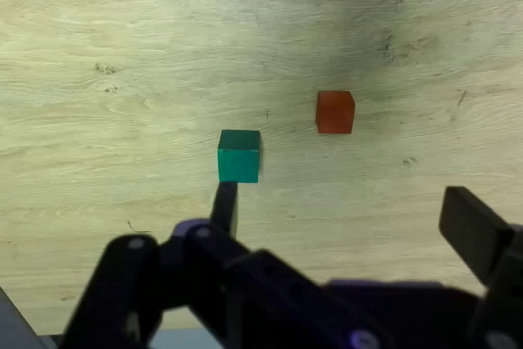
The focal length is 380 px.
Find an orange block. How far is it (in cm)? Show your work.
Location: (335, 112)
Endpoints: (335, 90), (335, 133)
Span in pixels = 133 - 90 = 43 px
Actual span ≈ 5.1 cm
Distance = focal length * actual span / span in pixels = 380 * 5.1 / 43 = 45.1 cm
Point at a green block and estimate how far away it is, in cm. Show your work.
Location: (240, 141)
Endpoints: (217, 155), (259, 156)
Span in pixels = sqrt((259 - 217)^2 + (156 - 155)^2) = 42 px
Actual span ≈ 5.1 cm
Distance = focal length * actual span / span in pixels = 380 * 5.1 / 42 = 46.1 cm
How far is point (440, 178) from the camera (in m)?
0.534
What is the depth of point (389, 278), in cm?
65.5
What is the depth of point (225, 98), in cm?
46.8
